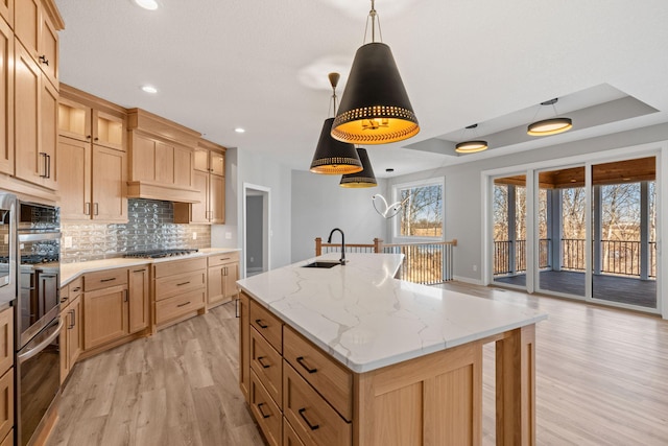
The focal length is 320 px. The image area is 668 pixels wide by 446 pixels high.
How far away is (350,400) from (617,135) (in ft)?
18.0

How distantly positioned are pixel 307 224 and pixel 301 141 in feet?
9.43

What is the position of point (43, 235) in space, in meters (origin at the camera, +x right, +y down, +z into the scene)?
(-1.60, 0.07, 1.77)

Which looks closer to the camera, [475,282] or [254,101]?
[254,101]

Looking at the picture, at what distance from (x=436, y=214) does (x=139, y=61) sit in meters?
6.44

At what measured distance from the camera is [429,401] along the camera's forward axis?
112 centimetres

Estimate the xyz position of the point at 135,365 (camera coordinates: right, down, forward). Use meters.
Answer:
(-1.79, 1.28, 2.90)

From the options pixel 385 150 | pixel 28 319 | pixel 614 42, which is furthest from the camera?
pixel 385 150

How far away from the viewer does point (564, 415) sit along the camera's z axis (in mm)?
2115

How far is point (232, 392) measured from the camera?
8.06 ft

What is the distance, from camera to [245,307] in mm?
2092

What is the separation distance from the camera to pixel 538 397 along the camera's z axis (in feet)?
7.61

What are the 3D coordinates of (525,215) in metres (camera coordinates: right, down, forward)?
(3.35, -0.13, 5.65)

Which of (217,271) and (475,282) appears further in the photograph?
(475,282)

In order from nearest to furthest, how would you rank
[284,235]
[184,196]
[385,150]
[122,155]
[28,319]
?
[28,319] → [122,155] → [184,196] → [385,150] → [284,235]

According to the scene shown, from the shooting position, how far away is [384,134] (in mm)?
1850

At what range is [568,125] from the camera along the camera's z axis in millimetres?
3658

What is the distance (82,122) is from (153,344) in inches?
92.3

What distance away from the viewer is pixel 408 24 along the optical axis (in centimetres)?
208

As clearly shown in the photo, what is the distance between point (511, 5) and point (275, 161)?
193 inches

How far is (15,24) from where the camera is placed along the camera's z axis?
1.50 meters

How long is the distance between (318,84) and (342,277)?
1.74 meters

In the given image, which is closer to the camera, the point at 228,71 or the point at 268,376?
the point at 268,376
